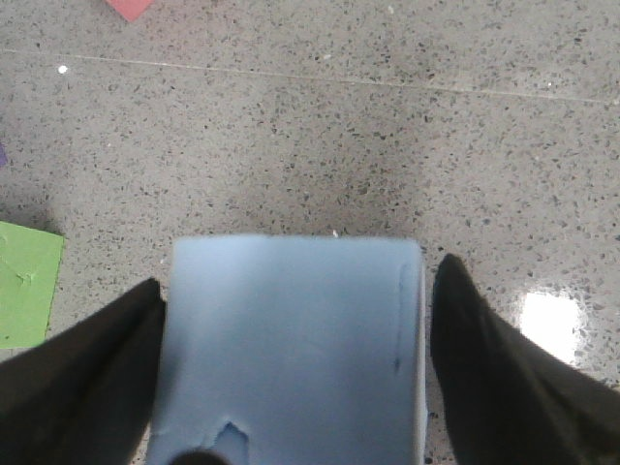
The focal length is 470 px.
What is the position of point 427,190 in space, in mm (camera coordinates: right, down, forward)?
(55, -10, 223)

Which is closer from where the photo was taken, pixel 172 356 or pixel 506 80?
pixel 172 356

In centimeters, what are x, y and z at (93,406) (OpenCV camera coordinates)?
(-3.5, 3.2, 7.8)

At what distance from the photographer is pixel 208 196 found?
0.823ft

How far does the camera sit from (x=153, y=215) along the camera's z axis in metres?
0.26

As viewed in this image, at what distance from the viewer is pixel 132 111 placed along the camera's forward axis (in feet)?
0.91

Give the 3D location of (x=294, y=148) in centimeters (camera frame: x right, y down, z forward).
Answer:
(-0.9, -3.2, 24.5)

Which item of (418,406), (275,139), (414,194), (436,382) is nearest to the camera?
(418,406)

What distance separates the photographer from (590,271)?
0.650ft

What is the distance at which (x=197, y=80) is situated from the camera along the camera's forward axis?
270 mm

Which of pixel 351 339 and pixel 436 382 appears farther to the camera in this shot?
pixel 436 382

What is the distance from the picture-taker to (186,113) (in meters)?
0.27

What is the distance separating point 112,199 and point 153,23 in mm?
109

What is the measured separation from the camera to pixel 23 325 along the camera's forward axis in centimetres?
24.1

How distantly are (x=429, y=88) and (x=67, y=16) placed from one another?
0.23m

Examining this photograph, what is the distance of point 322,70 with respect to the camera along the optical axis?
9.90 inches

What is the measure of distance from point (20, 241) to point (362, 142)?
0.18 metres

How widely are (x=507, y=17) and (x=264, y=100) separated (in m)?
0.13

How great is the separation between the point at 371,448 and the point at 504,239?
14.0cm

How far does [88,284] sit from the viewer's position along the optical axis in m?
0.26

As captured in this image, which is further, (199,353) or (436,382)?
(436,382)

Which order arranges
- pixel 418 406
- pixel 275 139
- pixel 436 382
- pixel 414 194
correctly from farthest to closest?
pixel 275 139, pixel 414 194, pixel 436 382, pixel 418 406
